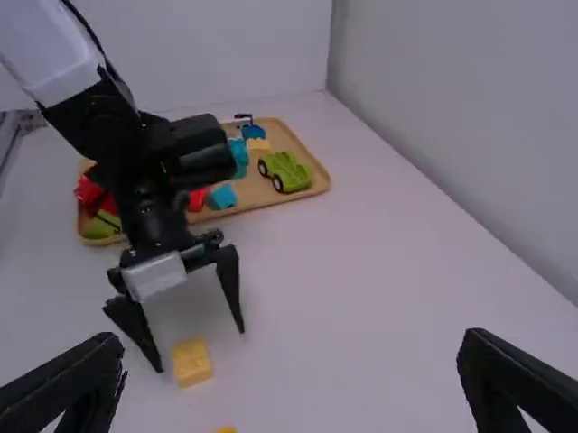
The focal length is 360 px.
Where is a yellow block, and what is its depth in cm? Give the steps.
Pixel: (191, 361)
Edge pixels: (185, 341), (196, 384)
Apparent size = √((196 − 185)² + (384 − 341)²) = 44 px
Physical size ≈ 4.2 cm
Distance from the camera = focal length × physical size / apparent size = 360 × 4.2 / 44 = 34.4 cm
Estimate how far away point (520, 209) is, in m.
0.481
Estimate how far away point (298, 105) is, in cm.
81.5
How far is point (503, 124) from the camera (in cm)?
48.0
